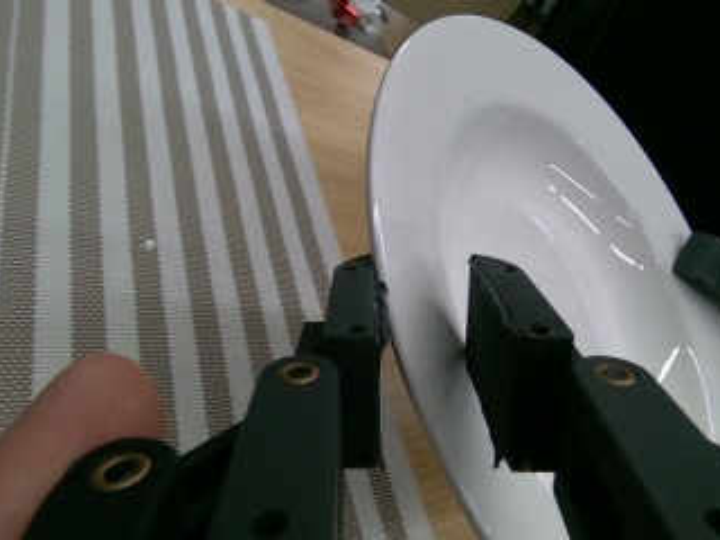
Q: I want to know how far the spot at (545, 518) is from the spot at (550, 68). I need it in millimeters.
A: Approximately 166 mm.
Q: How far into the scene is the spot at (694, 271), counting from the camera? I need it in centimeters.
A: It's 20.4 cm away.
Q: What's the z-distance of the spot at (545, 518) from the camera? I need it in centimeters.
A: It's about 9.6 cm away.
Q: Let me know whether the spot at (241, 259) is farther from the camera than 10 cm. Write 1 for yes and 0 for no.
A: 1
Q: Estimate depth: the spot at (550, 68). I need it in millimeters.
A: Its depth is about 191 mm.
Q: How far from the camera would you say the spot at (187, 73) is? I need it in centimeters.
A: It's 30.5 cm away.
